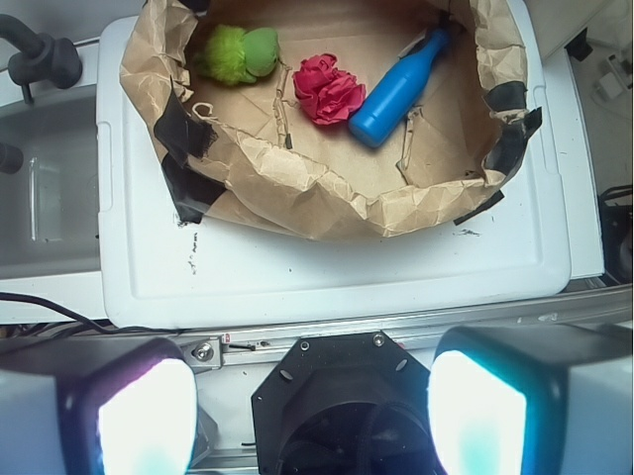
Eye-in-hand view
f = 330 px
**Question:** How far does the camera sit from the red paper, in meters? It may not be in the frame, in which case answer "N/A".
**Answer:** Somewhere near 0.253 m.

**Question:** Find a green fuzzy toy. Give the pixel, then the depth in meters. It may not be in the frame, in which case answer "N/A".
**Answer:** (239, 52), 0.259 m

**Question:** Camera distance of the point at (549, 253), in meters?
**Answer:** The point at (549, 253) sits about 0.274 m away.

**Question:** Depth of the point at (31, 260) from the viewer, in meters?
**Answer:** 0.302 m or so.

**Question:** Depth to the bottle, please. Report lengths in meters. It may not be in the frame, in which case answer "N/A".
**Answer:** That's 0.260 m.

